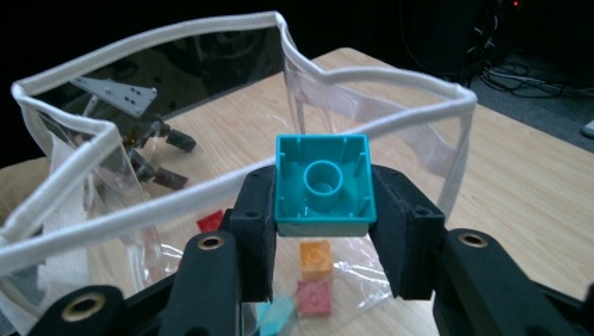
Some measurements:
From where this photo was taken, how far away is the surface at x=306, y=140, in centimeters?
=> 10.8 cm, roughly.
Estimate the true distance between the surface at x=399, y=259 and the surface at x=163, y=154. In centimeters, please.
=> It's about 45.1 cm.
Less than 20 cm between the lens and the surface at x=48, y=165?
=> No
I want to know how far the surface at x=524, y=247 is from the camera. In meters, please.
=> I'd say 0.315 m.
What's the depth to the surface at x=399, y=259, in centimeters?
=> About 7.6 cm from the camera.
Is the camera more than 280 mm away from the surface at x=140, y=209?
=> No
